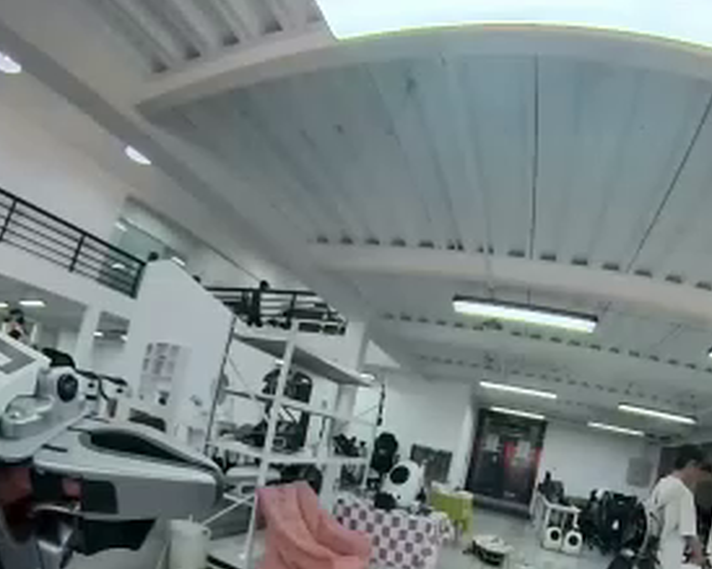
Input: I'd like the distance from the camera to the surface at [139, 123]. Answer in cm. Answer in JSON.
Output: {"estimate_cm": 435.8}
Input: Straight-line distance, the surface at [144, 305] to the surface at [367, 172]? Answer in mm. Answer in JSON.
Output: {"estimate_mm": 13096}
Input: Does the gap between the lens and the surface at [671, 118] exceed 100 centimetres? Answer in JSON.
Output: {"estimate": true}
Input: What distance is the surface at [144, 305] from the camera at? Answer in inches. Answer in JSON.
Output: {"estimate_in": 589.1}
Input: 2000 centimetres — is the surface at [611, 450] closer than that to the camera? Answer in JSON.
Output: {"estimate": true}
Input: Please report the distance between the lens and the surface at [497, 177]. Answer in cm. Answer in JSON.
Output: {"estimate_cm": 438.5}
